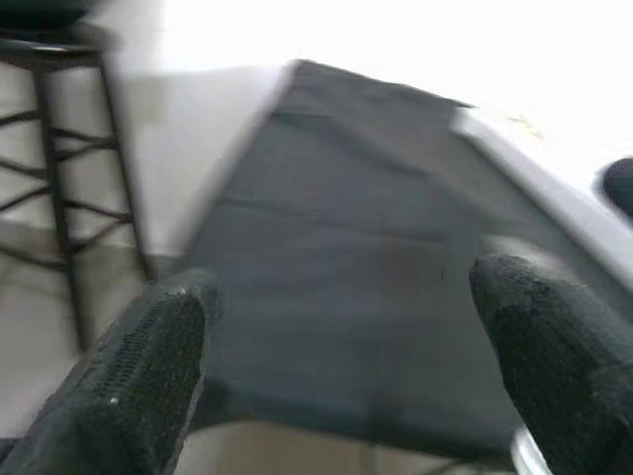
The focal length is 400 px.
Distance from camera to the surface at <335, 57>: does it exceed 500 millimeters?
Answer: yes
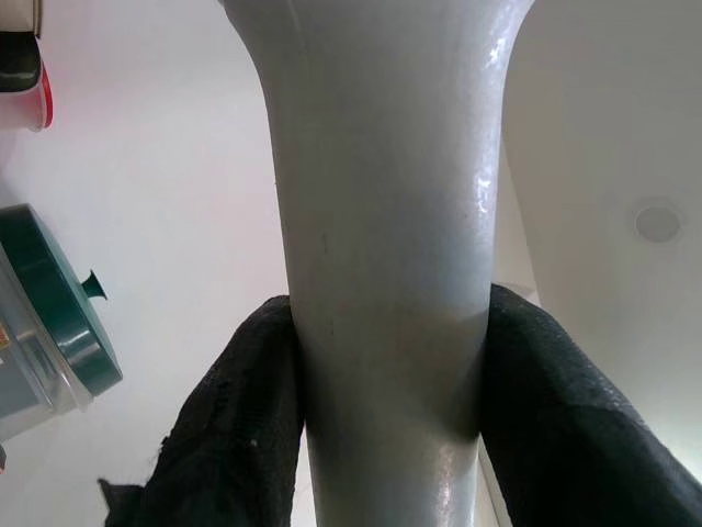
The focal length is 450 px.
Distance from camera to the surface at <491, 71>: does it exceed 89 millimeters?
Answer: no
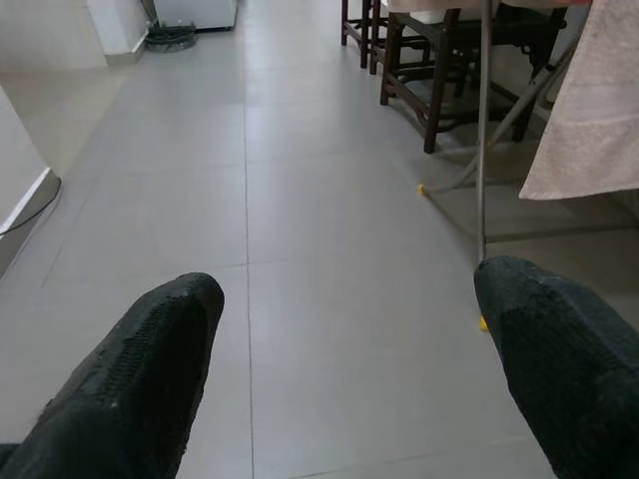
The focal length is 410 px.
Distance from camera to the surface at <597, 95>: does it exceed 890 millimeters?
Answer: no
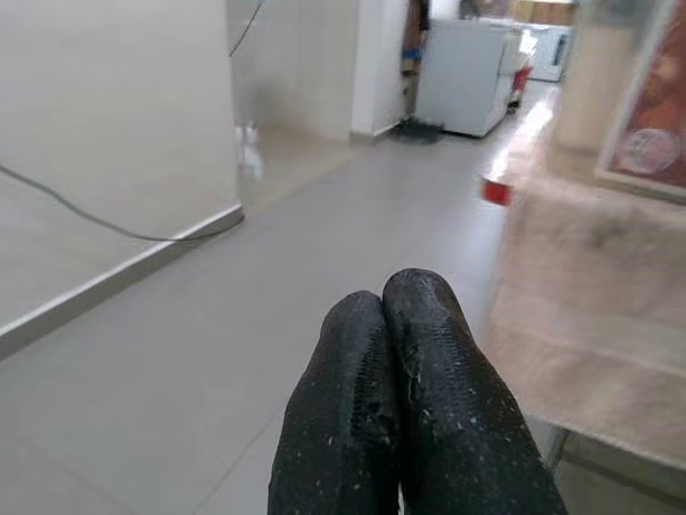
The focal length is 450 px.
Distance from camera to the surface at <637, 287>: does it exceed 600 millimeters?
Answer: no
